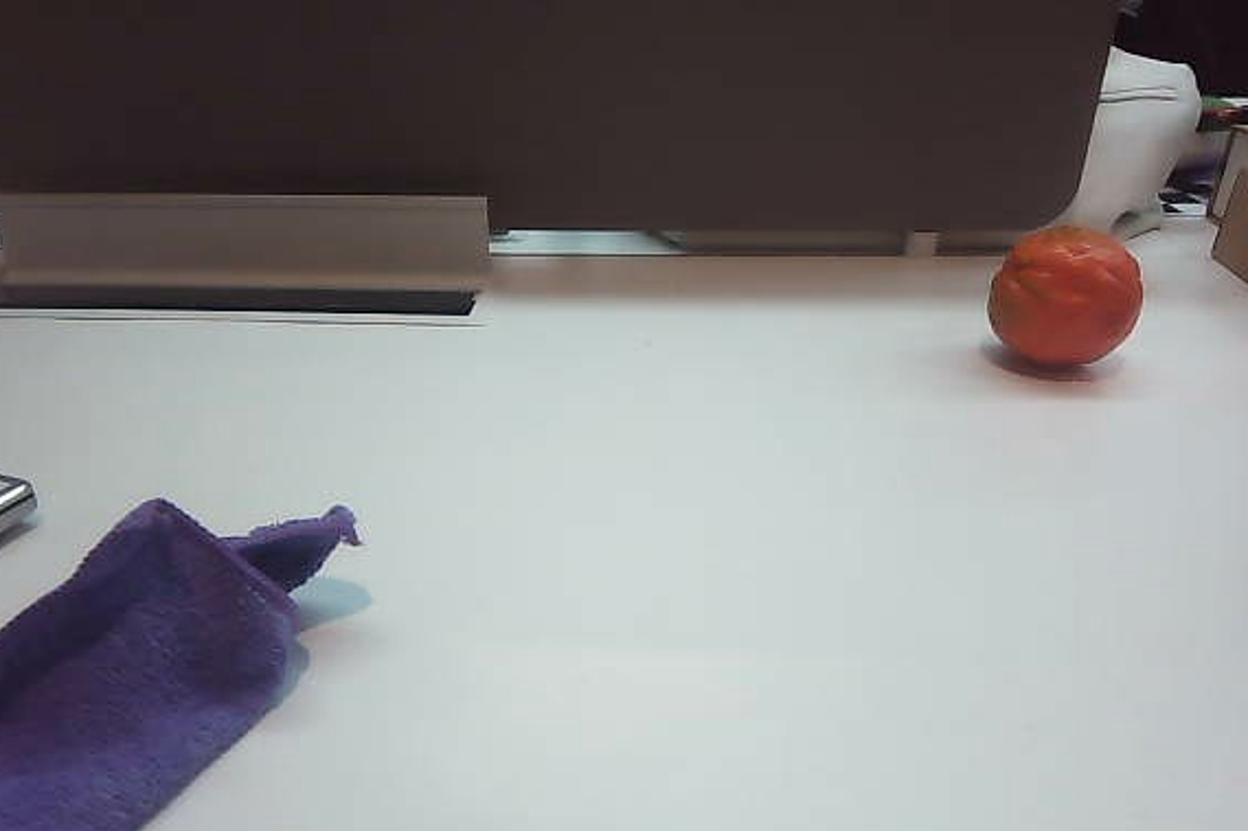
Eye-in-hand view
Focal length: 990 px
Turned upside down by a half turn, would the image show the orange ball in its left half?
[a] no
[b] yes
b
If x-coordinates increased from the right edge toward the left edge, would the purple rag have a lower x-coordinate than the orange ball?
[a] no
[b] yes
a
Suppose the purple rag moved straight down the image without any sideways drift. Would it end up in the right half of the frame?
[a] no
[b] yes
a
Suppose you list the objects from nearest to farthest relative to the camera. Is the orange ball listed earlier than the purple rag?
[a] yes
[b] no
b
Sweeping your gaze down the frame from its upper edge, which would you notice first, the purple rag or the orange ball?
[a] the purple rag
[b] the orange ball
b
